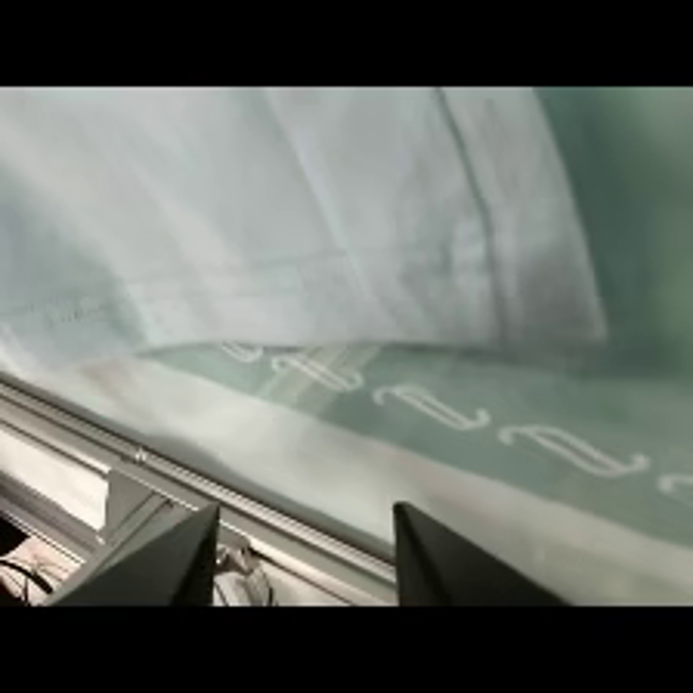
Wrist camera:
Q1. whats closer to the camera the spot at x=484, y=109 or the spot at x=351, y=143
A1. spot at x=484, y=109

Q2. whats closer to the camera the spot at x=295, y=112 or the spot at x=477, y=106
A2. spot at x=477, y=106

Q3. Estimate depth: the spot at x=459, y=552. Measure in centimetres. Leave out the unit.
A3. 15.8

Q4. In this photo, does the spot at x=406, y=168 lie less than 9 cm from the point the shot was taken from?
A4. no

